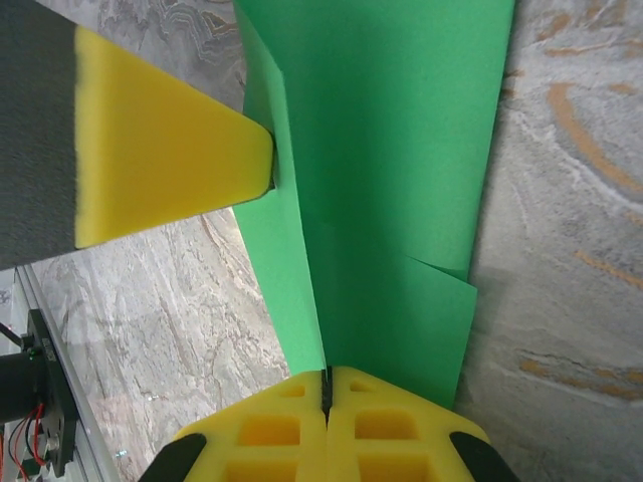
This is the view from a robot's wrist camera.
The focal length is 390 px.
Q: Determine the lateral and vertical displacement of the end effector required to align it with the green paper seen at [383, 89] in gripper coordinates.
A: right by 13 mm; up by 65 mm
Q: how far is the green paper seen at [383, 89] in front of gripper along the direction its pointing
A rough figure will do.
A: about 28 mm
